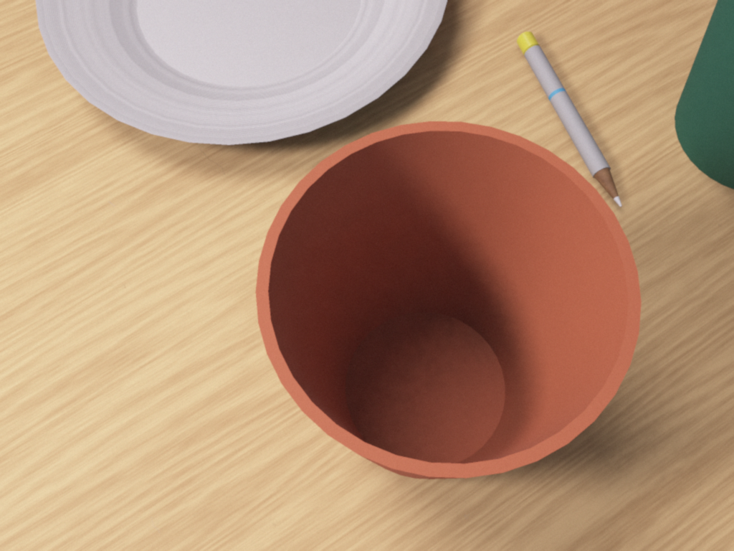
Prompt: Looking at this photo, what's the depth of pixel <395, 338> (centimeters)? Tell me briefly.
Response: 27.5 cm from the camera.

Prompt: From this vantage point, how far off is the cup at <448, 300> (centimeters)? Tell me briefly.
Response: Roughly 26.9 cm.

Prompt: Work out how far pixel <438, 321> is from the camera's viewpoint. I need it in centimeters. Tell me briefly.
Response: Approximately 27.8 cm.

Prompt: what is distance between the cup at <448, 300> and pixel <438, 321>
I need it in centimeters. Tell me briefly.
Response: Approximately 1.3 cm.

